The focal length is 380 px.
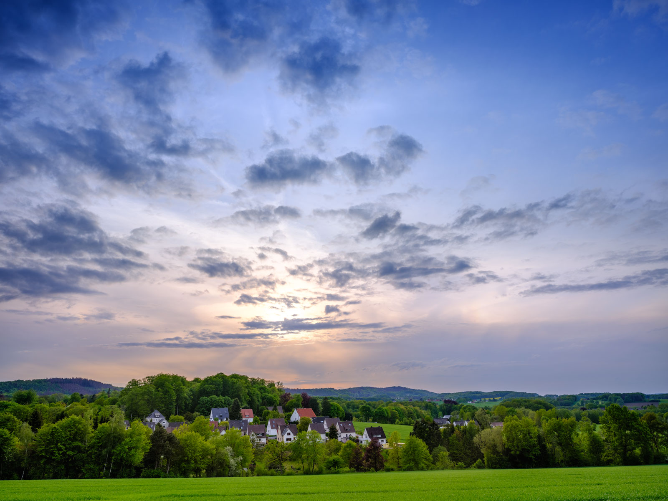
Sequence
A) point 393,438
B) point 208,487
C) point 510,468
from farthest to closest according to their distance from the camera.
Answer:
point 393,438 → point 510,468 → point 208,487

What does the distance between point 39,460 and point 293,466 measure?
3688 centimetres

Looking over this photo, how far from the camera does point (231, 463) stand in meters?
57.0

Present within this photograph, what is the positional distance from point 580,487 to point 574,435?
40.2 meters

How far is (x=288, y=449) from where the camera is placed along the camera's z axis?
6391 centimetres

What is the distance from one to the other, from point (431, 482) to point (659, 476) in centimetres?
1808

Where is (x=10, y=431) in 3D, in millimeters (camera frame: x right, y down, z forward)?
(-46915, 26225, 55281)

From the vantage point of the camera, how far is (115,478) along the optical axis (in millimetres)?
48500

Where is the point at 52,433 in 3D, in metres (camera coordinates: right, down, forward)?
(-36.16, 23.60, 49.06)

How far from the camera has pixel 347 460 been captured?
6112 centimetres

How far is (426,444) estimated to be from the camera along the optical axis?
69500 mm

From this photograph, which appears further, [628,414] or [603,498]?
[628,414]

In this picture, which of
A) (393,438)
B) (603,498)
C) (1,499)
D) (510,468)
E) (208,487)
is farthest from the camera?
(393,438)

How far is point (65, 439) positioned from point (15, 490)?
21426 mm

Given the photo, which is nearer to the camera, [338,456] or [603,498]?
[603,498]

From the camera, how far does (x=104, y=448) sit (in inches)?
1989

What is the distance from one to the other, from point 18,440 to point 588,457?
79348mm

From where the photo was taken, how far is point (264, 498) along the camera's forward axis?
1003 inches

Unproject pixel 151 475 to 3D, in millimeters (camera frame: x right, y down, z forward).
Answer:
(-23974, 29631, 50188)

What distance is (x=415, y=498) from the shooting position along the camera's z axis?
930 inches

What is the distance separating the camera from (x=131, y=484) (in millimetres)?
36188

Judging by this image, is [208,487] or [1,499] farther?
[208,487]

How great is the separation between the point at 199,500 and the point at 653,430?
220 ft
